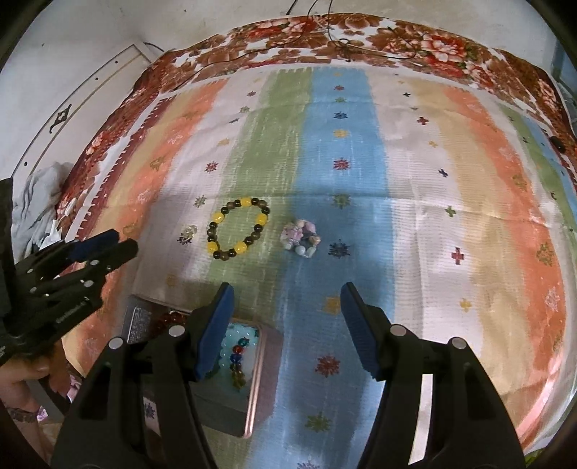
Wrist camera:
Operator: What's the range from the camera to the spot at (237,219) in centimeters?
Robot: 26.6
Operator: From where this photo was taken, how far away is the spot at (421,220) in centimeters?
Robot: 22.2
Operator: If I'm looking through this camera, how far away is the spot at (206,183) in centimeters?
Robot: 30.4
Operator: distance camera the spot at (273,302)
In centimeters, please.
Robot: 21.5
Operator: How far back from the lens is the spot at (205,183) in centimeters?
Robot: 30.5
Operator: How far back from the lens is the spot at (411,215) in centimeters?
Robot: 22.6
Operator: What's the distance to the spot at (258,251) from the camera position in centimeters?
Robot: 24.3
